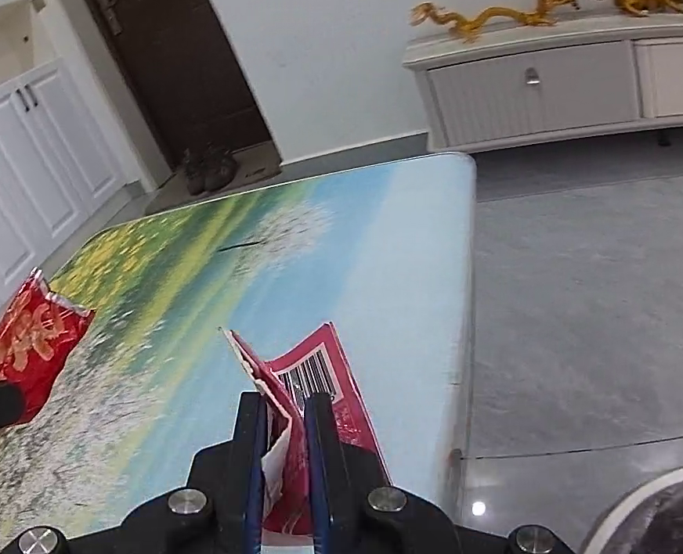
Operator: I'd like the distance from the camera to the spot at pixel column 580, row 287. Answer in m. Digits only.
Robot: 0.92
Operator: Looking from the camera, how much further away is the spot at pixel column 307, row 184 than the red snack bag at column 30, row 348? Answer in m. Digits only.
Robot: 0.38
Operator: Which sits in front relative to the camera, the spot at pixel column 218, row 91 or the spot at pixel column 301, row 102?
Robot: spot at pixel column 301, row 102
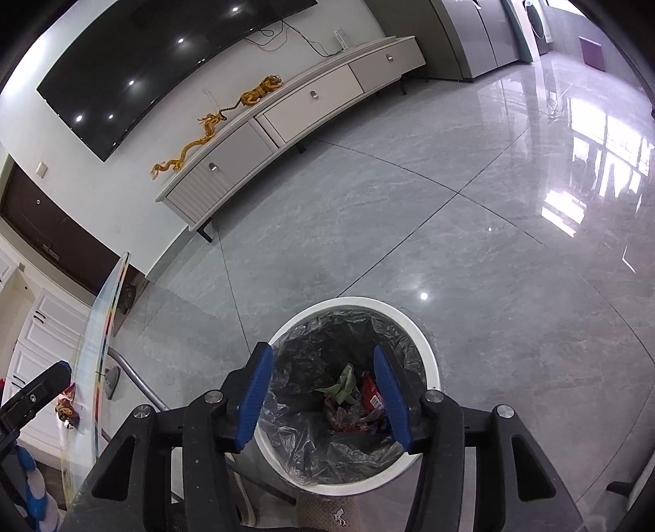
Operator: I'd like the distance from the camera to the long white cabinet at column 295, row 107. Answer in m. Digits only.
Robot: 1.05
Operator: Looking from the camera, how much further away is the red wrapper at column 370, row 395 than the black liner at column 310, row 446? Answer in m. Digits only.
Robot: 0.10
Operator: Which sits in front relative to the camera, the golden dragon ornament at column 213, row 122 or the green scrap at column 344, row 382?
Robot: green scrap
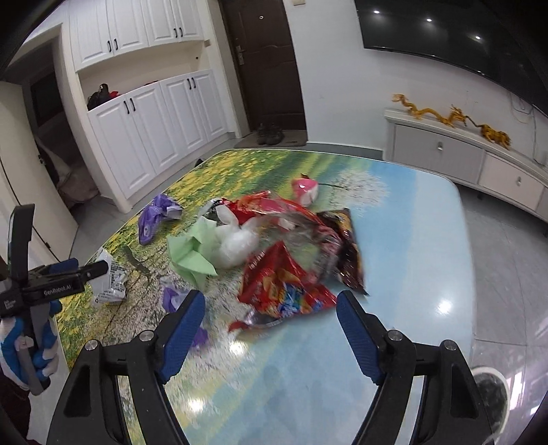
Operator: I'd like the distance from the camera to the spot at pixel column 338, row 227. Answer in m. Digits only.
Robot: 0.20
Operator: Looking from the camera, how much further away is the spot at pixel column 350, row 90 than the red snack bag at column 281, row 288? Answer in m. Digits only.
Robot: 0.89
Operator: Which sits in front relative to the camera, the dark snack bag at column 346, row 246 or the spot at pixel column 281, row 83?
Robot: dark snack bag at column 346, row 246
